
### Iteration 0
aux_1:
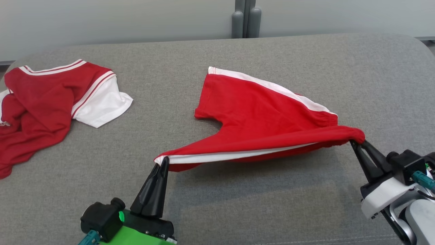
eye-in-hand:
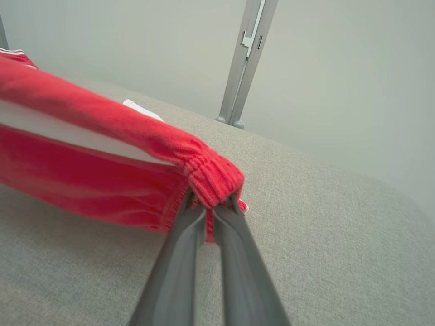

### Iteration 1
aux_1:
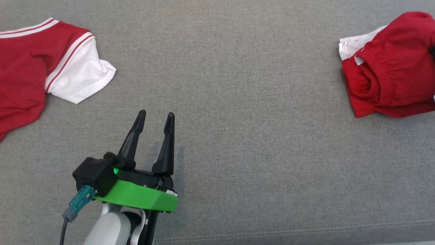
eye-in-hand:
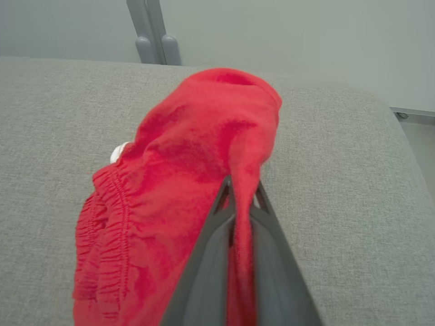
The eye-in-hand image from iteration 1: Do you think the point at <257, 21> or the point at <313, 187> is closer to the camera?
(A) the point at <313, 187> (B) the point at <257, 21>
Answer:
A
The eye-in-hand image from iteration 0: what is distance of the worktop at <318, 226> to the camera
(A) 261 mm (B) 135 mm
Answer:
A
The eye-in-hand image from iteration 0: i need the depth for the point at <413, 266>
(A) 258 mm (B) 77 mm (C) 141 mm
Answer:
A
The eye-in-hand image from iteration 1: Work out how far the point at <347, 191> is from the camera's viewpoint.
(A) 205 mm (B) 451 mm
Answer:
A
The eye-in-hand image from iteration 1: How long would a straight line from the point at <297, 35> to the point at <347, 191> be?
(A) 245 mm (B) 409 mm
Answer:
B
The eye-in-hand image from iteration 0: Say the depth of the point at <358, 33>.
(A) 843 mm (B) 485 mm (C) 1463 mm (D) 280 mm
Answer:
B
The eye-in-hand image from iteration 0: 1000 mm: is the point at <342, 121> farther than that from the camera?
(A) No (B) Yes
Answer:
A
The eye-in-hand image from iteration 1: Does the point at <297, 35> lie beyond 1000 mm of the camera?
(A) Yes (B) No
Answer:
B
